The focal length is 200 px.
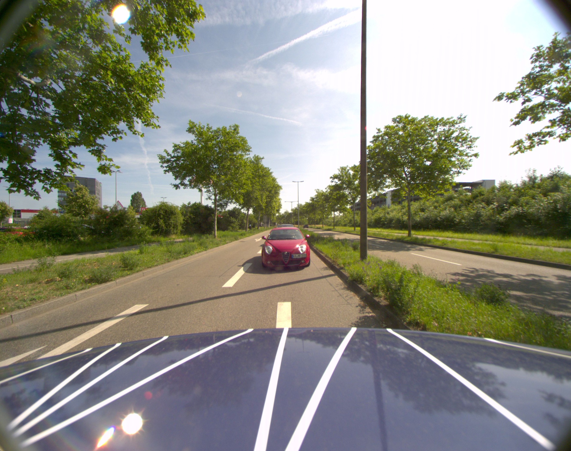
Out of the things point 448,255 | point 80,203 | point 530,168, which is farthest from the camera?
point 530,168

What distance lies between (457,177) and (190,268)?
22.1 meters

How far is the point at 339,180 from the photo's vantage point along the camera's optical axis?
33.5 meters

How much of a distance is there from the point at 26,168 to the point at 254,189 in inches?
914

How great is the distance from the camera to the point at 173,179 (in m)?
16.2

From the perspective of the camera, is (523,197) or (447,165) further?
(523,197)

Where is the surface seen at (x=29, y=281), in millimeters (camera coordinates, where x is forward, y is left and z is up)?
(5503, 7063, -1485)

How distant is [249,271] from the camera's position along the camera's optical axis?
7234mm

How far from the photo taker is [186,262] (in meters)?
9.06

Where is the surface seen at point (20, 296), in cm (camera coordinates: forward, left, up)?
(440, 584, -151)

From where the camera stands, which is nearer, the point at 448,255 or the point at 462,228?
the point at 448,255

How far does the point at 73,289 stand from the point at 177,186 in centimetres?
1313

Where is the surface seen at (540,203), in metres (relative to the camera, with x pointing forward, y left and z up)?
(16.88, -21.36, 2.07)

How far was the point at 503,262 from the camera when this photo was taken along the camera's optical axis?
879cm

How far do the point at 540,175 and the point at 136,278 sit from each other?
38.4m

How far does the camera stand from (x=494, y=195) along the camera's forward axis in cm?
2507

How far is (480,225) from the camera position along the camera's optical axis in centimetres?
2308

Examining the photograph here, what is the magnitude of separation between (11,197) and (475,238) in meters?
29.0

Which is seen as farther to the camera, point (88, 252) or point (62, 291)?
point (88, 252)

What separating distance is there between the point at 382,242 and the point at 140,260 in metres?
17.3

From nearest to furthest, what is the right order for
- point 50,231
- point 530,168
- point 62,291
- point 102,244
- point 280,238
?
1. point 62,291
2. point 280,238
3. point 50,231
4. point 102,244
5. point 530,168

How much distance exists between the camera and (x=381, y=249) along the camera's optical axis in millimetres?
13128

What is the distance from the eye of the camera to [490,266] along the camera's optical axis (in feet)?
26.0
